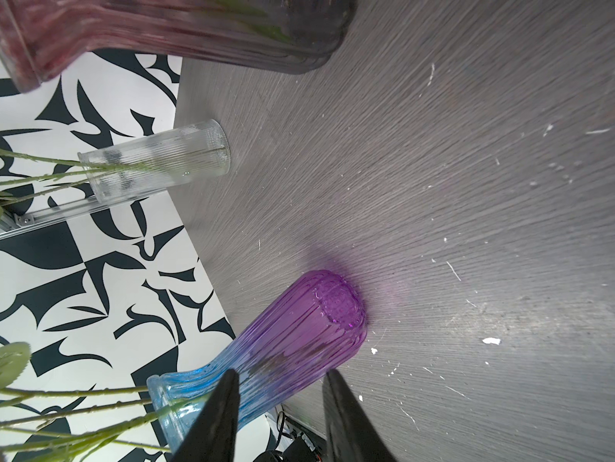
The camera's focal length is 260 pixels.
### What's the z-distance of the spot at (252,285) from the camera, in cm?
54.4 cm

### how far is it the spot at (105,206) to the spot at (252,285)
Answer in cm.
57.6 cm

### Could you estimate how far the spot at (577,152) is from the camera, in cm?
15.0 cm

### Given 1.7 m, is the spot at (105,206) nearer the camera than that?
yes

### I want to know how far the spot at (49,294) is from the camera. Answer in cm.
62.1 cm

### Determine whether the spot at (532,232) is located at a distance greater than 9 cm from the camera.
yes

